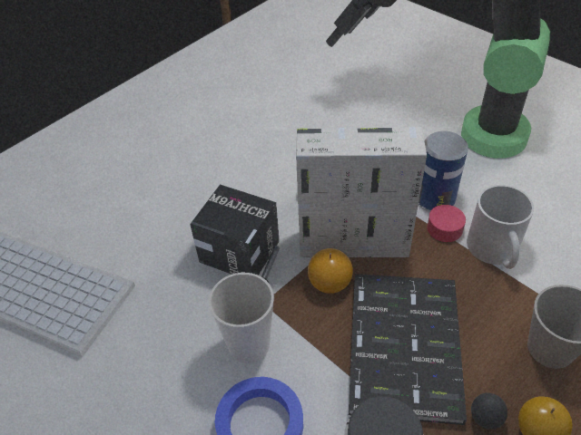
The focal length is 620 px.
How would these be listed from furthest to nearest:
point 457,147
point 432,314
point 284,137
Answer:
point 284,137, point 457,147, point 432,314

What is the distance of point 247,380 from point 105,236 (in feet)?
1.19

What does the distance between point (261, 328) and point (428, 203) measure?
0.38m

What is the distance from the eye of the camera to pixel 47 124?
2.23m

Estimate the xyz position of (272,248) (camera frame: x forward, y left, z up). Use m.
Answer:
(0.955, 0.027, -0.049)

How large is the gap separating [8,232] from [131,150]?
255 mm

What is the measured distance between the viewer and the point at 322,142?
2.642ft

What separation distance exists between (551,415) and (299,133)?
18.16 inches

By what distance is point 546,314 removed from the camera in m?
0.83

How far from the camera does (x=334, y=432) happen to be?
30.16 inches

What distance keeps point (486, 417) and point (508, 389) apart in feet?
0.26

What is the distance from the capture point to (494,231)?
2.881ft

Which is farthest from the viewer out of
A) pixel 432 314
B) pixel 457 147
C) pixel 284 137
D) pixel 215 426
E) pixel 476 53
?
pixel 476 53

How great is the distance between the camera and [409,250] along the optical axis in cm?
92.9

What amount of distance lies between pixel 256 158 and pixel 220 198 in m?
0.21

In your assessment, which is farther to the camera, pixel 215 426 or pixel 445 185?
pixel 445 185

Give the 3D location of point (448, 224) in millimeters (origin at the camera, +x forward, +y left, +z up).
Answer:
(948, -244, -10)

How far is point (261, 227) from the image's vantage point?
88.3 cm

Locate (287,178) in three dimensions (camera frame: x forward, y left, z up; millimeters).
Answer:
(1067, 6, 67)

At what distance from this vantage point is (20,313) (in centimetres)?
88.2

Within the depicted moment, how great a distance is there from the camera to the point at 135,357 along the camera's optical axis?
33.32 inches

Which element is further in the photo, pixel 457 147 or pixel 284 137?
pixel 284 137

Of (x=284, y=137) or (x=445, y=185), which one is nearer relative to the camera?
(x=445, y=185)
